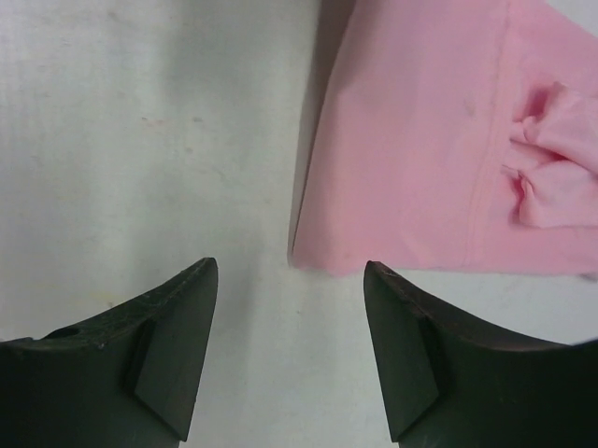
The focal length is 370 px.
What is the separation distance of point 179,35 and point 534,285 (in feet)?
1.228

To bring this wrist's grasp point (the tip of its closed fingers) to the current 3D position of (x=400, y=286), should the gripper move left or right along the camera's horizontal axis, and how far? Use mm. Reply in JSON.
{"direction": "right", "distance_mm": 34}

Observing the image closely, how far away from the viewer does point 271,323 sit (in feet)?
0.789

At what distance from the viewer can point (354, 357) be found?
276 millimetres

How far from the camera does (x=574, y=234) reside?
35.8cm

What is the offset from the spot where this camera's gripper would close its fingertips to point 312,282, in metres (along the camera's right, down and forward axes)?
(0.013, 0.021, 0.099)

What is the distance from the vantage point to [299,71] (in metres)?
0.217

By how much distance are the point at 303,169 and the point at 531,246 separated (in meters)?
0.248

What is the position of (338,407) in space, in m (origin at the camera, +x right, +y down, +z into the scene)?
(0.032, 0.141, 0.279)

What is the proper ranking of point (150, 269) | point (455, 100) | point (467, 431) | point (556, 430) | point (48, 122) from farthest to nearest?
point (455, 100) → point (150, 269) → point (48, 122) → point (467, 431) → point (556, 430)

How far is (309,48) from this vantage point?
21.7 cm

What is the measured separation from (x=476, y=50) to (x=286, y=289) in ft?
0.733

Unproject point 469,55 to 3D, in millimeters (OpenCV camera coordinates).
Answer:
(127, -123, 268)

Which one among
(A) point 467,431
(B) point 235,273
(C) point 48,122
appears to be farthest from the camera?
(B) point 235,273

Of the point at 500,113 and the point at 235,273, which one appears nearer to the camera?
the point at 235,273

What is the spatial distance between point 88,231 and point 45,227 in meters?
0.019

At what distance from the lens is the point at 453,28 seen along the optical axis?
257 millimetres

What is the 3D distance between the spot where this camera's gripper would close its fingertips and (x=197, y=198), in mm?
84

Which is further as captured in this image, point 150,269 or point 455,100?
point 455,100

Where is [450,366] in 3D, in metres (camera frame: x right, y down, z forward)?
(0.029, 0.027, 0.069)

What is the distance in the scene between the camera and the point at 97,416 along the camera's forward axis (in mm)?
63

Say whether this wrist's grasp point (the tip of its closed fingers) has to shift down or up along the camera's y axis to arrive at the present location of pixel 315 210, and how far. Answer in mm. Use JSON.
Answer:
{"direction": "up", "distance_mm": 27}

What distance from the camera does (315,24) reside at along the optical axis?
0.216m

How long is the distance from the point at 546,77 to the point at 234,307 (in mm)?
313

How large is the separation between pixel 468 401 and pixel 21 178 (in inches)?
7.82

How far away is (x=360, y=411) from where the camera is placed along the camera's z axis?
0.289 m
